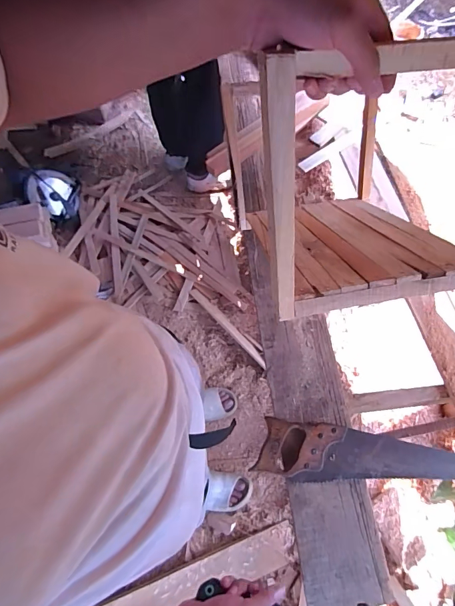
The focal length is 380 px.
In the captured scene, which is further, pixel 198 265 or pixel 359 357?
pixel 198 265

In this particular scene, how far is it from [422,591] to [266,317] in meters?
0.970

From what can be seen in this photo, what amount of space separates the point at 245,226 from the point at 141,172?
1188 millimetres

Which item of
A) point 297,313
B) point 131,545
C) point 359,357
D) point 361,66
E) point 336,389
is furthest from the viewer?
point 359,357

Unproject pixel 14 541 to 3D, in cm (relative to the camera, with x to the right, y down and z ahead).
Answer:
(-11.8, 13.7, 23.2)

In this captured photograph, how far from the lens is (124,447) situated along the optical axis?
33.8 cm

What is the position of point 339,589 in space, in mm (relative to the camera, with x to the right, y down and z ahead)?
(200, 508, 615)

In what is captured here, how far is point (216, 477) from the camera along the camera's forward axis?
49.96 inches

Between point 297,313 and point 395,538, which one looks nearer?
point 297,313

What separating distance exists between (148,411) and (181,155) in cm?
175.1

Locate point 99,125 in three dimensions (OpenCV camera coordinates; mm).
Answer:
(-591, -860, 2068)

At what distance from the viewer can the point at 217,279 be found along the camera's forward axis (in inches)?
63.89

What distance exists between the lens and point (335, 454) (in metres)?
0.704

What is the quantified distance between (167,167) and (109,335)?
1.735m

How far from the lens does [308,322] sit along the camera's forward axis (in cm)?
84.4

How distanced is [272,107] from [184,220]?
1464 millimetres

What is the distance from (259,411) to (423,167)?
2.007 meters

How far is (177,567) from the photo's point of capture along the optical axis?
3.834ft

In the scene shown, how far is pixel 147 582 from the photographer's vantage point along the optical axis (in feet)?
3.789

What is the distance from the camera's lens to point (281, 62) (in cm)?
32.3

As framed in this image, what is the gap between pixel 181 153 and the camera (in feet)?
6.287

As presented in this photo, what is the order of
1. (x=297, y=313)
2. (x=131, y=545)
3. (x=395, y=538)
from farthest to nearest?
(x=395, y=538)
(x=297, y=313)
(x=131, y=545)

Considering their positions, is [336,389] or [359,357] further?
[359,357]
